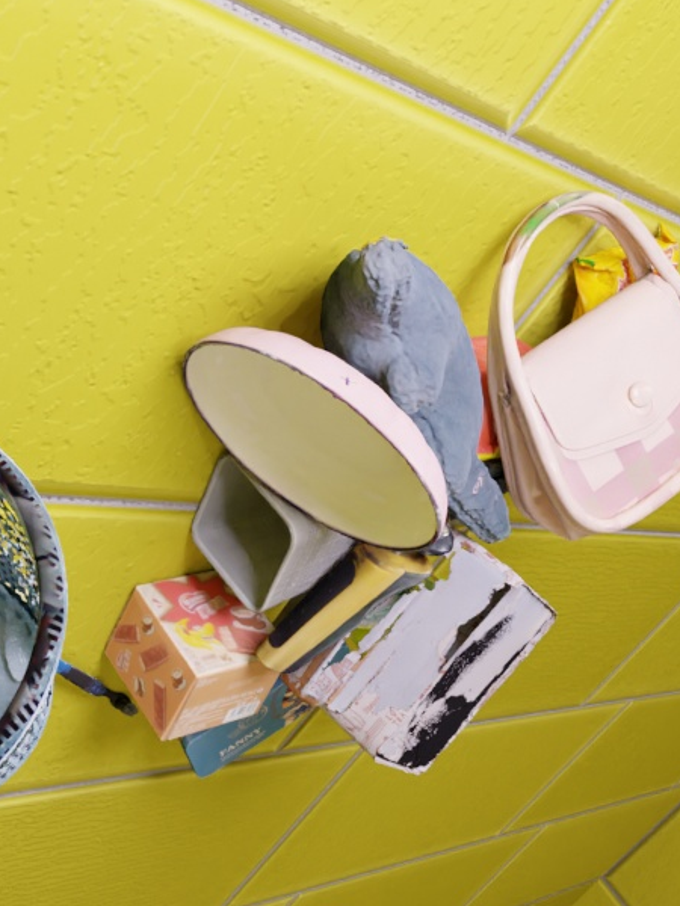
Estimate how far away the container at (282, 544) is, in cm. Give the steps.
Endpoints: (215, 462), (346, 554)
Actual span: about 11.7 cm
Apparent span = sqrt((346 - 215)^2 + (554 - 462)^2) = 160 px
Focal length: about 1390 px
Depth = focal length * actual span / apparent span = 1390 * 11.7 / 160 = 101.6 cm
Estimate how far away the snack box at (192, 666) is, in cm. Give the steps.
Endpoints: (114, 671), (268, 623)
Actual span: about 12.3 cm
Apparent span = sqrt((268 - 114)^2 + (671 - 623)^2) = 161 px
Depth = focal length * actual span / apparent span = 1390 * 12.3 / 161 = 106.2 cm
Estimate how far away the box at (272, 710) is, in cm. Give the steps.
Endpoints: (182, 748), (343, 638)
Actual span: about 17.2 cm
Apparent span = sqrt((343 - 182)^2 + (748 - 638)^2) = 195 px
Depth = focal length * actual span / apparent span = 1390 * 17.2 / 195 = 122.6 cm
